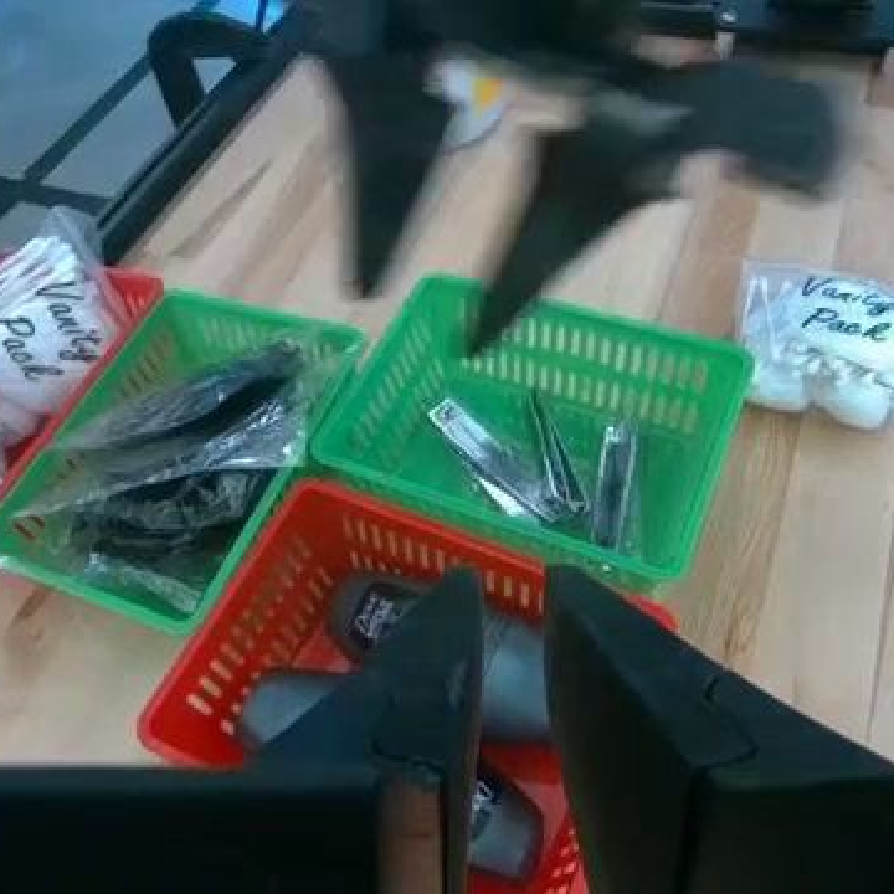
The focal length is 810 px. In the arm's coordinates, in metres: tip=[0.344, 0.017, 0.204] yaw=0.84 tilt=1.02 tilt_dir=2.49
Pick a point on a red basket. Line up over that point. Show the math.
Red basket: at (334, 535)
Going straight down, the gripper lands at: (558, 889)
Gap right in the image ≈ -0.078 m
Gap up in the image ≈ 0.123 m
Image right, in the arm's axes = (cos(yaw), sin(yaw)) = (cos(0.84), sin(0.84)) = (0.667, 0.745)
Image up, in the arm's axes = (-sin(yaw), cos(yaw)) = (-0.745, 0.667)
Move = gap right × image right + gap up × image up = -0.078 × (0.667, 0.745) + 0.123 × (-0.745, 0.667) = (-0.144, 0.024) m
New position = tip + move = (0.344, 0.017) + (-0.144, 0.024) = (0.200, 0.041) m
Length of the move = √((-0.144)² + 0.024²) = 0.146 m
Lined up already (within 0.02 m)? 0.146 ≥ 0.02, so no
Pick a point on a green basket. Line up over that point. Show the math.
Green basket: at (609, 368)
Going straight down, the gripper lands at: (558, 889)
Gap right in the image ≈ 0.041 m
Gap up in the image ≈ 0.200 m
Image right, in the arm's axes = (cos(yaw), sin(yaw)) = (cos(0.84), sin(0.84)) = (0.667, 0.745)
Image up, in the arm's axes = (-sin(yaw), cos(yaw)) = (-0.745, 0.667)
Move = gap right × image right + gap up × image up = 0.041 × (0.667, 0.745) + 0.200 × (-0.745, 0.667) = (-0.122, 0.164) m
New position = tip + move = (0.344, 0.017) + (-0.122, 0.164) = (0.222, 0.181) m
Length of the move = √((-0.122)² + 0.164²) = 0.204 m
Lined up already (within 0.02 m)? 0.204 ≥ 0.02, so no
